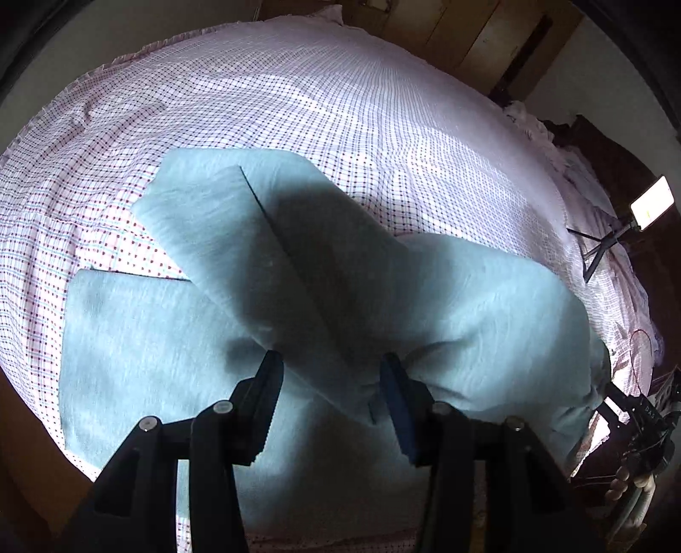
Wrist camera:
Question: Tell me the distance between the camera and the checked bedsheet at (x=298, y=93). I need it in centimetres.
Answer: ~23.1 cm

Question: I'd like to know the distance between the spot at pixel (x=383, y=508) and the checked bedsheet at (x=298, y=93). I need it in centimetres.
Answer: ~38.4 cm

Question: Is the spot at pixel (x=516, y=106) set back farther from the camera than the spot at pixel (x=434, y=221)?
Answer: Yes

Question: From where this photo was taken, how far away is the spot at pixel (x=127, y=177) in centimetres?
Answer: ~12.7 cm

Question: Based on this photo, what's the distance between the spot at pixel (x=516, y=106) and the spot at pixel (x=127, y=177) in centimetres?
Answer: ~184.0 cm

Question: Depth reading at the spot at pixel (x=246, y=194) in centimetres?
Answer: ~13.2 cm

Question: Give an estimate of the distance between the spot at pixel (x=142, y=278) and the spot at pixel (x=246, y=194). I need it in centimetres.
Answer: ~7.6 cm

Question: From the viewpoint of this shot, is the spot at pixel (x=142, y=278) under 5.4 cm away?
Answer: No

